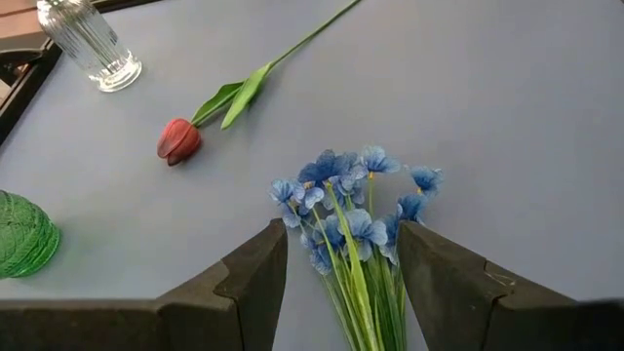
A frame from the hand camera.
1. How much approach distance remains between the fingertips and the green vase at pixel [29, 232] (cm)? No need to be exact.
14cm.
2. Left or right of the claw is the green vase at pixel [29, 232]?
Left.
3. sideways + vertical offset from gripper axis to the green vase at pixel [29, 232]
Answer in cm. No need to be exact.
Left: 25cm; down: 8cm.
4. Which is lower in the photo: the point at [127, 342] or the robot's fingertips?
The point at [127, 342].
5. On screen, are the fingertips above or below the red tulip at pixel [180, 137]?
Below.
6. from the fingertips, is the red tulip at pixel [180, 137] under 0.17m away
No.
